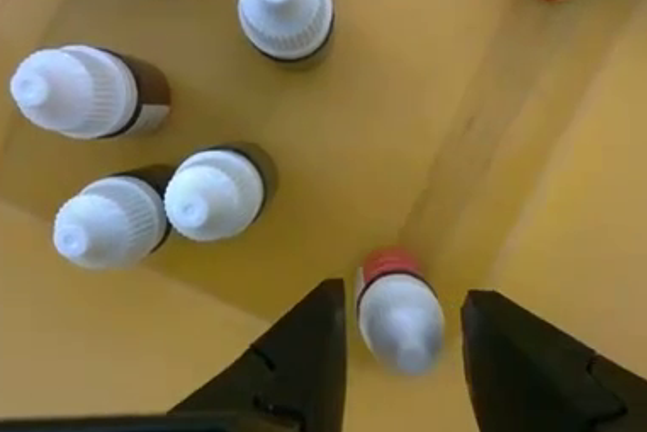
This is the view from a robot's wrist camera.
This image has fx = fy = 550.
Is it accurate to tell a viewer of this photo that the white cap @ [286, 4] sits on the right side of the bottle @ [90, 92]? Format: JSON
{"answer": "yes"}
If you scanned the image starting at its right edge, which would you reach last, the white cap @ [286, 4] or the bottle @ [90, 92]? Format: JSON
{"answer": "the bottle"}
